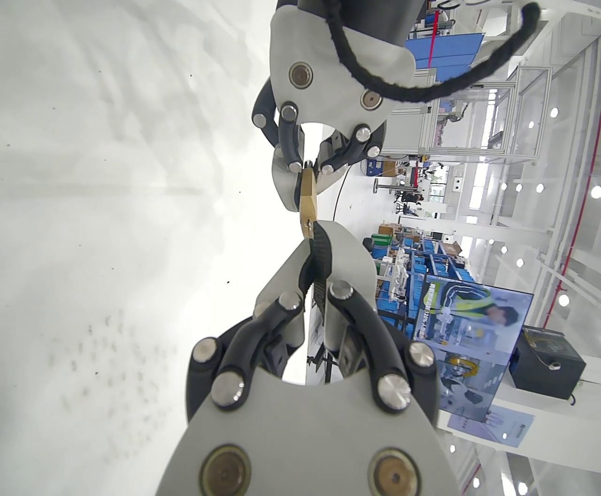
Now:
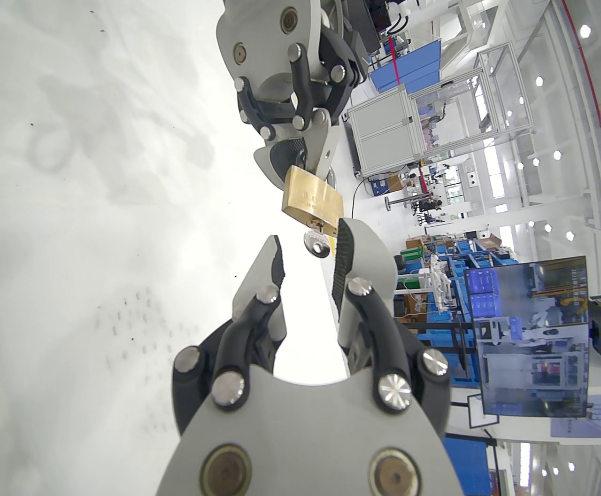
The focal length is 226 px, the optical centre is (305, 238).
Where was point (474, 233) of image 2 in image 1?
[440, 234]
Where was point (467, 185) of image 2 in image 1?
[451, 188]
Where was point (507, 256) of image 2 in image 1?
[462, 266]
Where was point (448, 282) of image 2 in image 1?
[406, 276]
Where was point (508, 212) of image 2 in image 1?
[476, 225]
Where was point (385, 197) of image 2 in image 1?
[375, 179]
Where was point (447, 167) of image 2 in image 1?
[440, 166]
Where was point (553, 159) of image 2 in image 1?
[534, 190]
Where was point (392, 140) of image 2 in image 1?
[402, 125]
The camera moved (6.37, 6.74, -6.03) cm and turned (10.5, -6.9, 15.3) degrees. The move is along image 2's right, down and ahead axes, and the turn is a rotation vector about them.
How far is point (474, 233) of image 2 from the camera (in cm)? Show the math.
Match in image 1: (440, 234)
Lens distortion: small
Without the rotation = (440, 234) rotated by (-10.5, 6.9, -15.3) degrees = (479, 234)
Shift in x = 479 - 474 = 5 px, too small to triangulate
Estimated depth ≈ 583.1 cm
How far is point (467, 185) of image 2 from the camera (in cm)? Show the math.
Match in image 1: (451, 188)
Lens distortion: small
Without the rotation = (451, 188) rotated by (-10.5, 6.9, -15.3) degrees = (471, 186)
Shift in x = 471 - 467 = 4 px, too small to triangulate
Estimated depth ≈ 579.3 cm
